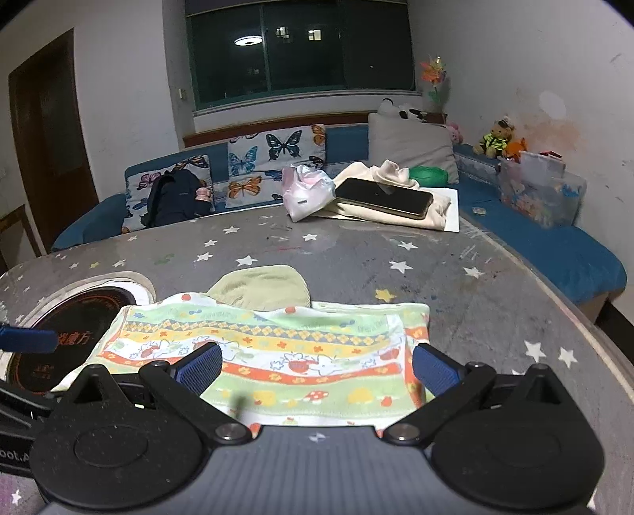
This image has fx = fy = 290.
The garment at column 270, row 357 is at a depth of 8.3 inches.
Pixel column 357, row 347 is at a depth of 8.8 inches.
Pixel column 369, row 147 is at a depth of 69.1 inches.
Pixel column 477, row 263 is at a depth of 12.9 inches.
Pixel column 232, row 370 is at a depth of 7.6 inches.
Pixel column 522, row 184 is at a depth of 44.3 inches.
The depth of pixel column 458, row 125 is 74.6 inches.
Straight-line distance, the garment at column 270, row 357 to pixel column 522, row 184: 57.7 inches.
